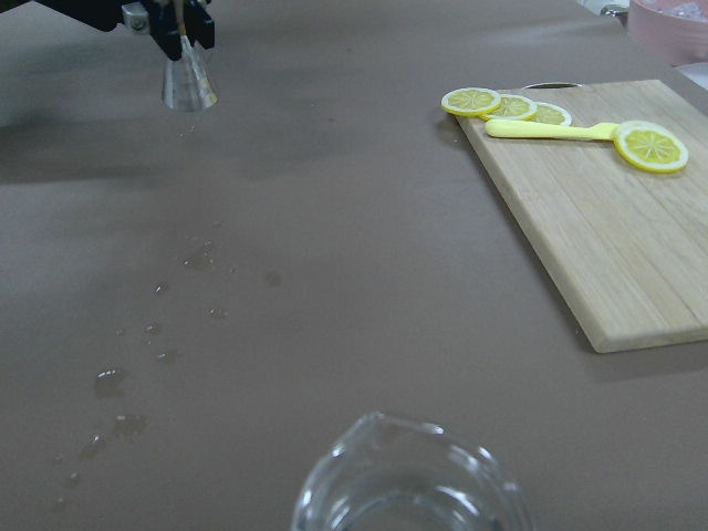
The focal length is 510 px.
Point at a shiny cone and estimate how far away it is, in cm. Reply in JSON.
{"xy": [180, 80], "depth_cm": 34.9}
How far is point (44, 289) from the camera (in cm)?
35.5
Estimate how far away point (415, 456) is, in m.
0.26
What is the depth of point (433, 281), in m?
0.36
